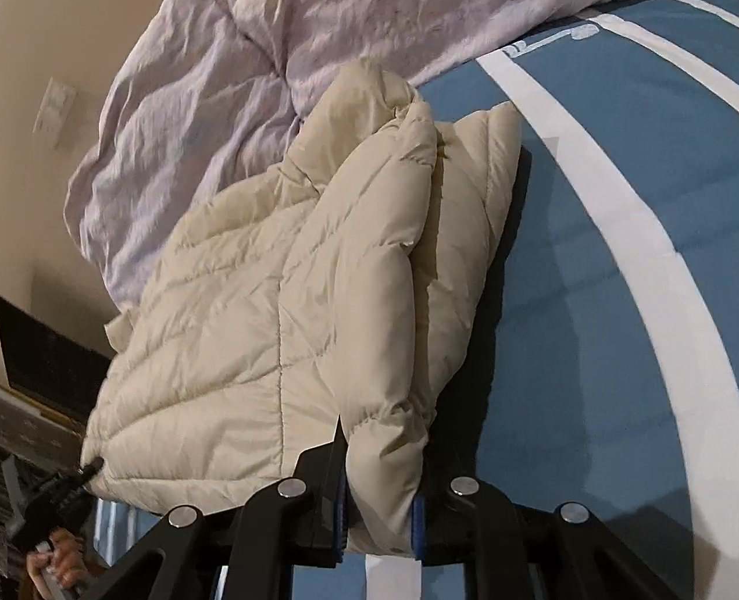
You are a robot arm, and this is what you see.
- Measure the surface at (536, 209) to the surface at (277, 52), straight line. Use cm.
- 39.6 centimeters or so.
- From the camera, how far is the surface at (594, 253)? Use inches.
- Approximately 5.2 inches.
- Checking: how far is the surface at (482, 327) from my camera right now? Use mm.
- Depth: 153 millimeters.
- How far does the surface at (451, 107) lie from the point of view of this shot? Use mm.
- I'd say 274 millimeters.
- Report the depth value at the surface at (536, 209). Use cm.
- Roughly 16.5 centimeters from the viewpoint.
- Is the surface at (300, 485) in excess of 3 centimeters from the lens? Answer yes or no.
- yes
